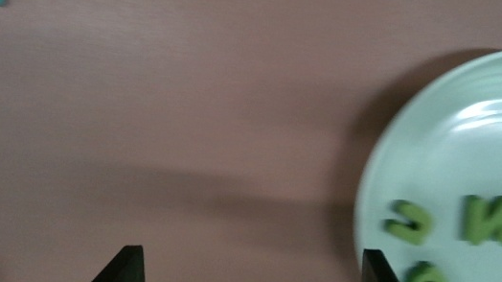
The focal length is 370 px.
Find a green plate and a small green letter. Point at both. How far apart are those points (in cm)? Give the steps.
Green plate: at (490, 131), depth: about 23.3 cm
Small green letter: at (413, 231), depth: about 23.5 cm
Offset in the image plane: about 7.9 cm
Depth offset = 23.5 - 23.3 = 0.2 cm
Distance = sqrt(offset in the image plane^2 + depth offset^2) = sqrt(7.9^2 + 0.2^2) = 7.9 cm
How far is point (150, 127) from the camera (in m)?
0.233
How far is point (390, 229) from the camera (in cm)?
23.6
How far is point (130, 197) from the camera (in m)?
0.239
